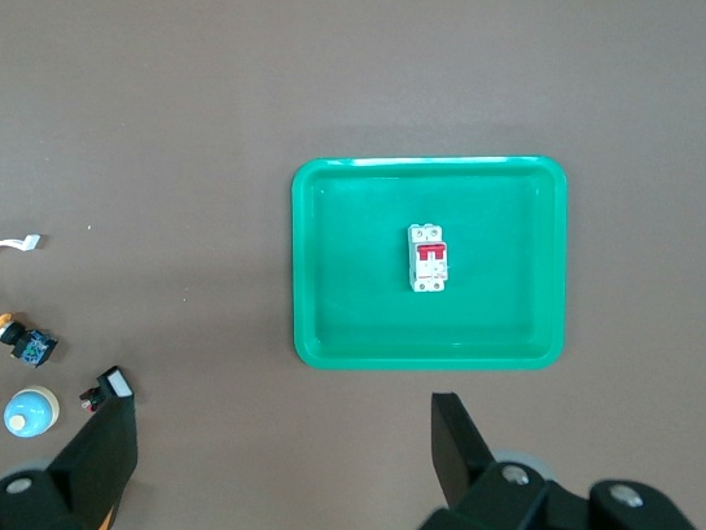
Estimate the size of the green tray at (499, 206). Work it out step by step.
Actual span ~ 33.3 cm
Opposite edges: (293, 263), (565, 263)
Span in the image = 565 - 293 = 272 px
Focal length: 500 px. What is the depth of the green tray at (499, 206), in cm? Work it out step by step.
Depth = focal length * actual span / span in the image = 500 * 33.3 / 272 = 61.2 cm
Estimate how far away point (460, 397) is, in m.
0.649
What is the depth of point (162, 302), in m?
0.663
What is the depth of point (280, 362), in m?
0.659
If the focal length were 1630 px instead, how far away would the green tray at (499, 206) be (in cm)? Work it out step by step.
Depth = focal length * actual span / span in the image = 1630 * 33.3 / 272 = 199.6 cm
